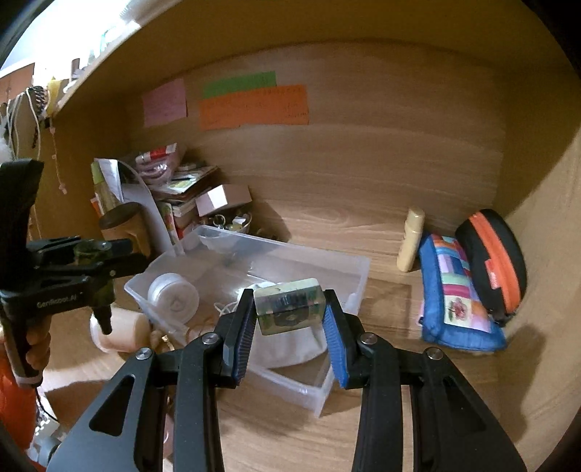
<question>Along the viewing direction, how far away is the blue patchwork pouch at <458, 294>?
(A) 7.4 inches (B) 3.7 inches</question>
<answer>(A)</answer>
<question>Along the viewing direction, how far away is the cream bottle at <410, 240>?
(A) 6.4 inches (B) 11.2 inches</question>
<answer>(B)</answer>
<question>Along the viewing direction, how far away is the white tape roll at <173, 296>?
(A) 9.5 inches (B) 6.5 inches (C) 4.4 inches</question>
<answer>(A)</answer>
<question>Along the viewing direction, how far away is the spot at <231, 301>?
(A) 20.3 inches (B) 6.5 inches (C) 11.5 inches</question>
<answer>(C)</answer>
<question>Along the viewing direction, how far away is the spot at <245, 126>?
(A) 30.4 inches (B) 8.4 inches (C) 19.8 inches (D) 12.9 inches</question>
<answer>(D)</answer>
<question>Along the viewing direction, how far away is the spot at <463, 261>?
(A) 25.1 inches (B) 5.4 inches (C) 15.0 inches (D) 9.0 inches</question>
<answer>(D)</answer>
